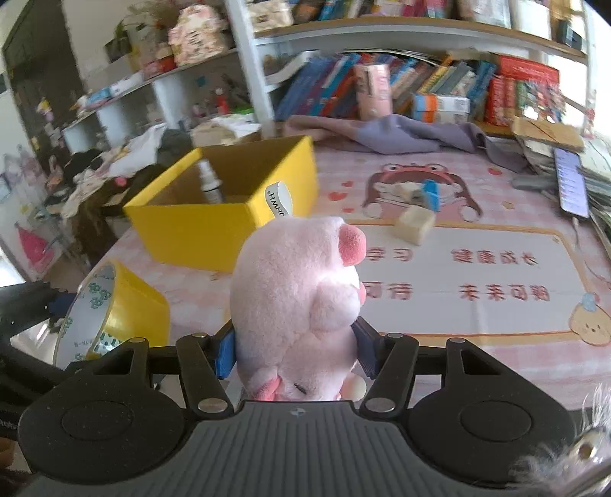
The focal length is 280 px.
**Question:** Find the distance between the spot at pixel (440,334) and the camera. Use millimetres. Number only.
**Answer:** 267

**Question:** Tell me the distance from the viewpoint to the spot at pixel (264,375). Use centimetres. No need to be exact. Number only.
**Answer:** 11

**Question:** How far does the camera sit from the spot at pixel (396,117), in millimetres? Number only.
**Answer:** 578

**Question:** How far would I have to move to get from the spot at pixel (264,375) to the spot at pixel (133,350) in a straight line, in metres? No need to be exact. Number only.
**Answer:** 0.05

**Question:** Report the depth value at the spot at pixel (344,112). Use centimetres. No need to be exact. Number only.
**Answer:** 73

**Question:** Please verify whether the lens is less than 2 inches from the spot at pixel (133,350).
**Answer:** no

